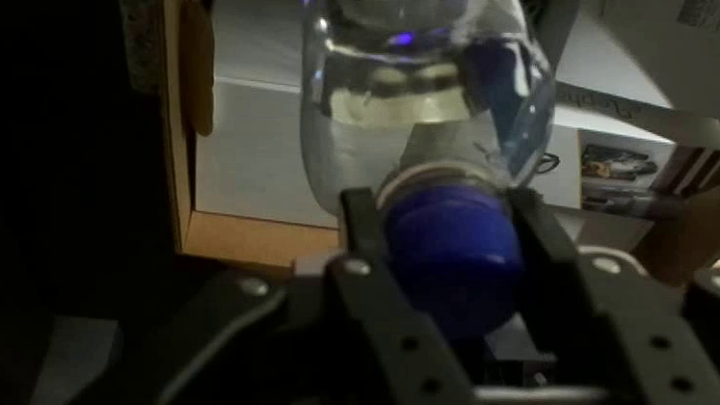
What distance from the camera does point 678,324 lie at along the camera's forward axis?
108mm

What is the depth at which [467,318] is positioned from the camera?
15.4cm

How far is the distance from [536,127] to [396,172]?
0.04 meters

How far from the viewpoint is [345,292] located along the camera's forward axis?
120 mm

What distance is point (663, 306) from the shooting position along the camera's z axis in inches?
4.92

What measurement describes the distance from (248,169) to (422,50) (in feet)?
1.12

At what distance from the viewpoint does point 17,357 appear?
2.74 m

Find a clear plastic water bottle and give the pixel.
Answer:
[419, 54]

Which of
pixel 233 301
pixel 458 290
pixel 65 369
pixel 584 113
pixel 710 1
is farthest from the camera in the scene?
pixel 65 369

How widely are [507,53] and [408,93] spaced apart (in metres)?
0.03

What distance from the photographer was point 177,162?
461 mm

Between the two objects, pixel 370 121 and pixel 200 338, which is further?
pixel 370 121

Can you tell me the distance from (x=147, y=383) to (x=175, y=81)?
1.120ft

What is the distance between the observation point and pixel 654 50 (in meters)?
0.43

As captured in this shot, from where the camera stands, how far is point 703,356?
0.10m

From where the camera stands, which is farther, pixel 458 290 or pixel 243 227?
pixel 243 227

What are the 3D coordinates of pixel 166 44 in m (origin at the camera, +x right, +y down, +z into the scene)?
(-0.102, -0.083, 0.362)

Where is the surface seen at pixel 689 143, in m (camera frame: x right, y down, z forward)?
(0.209, -0.038, 0.463)
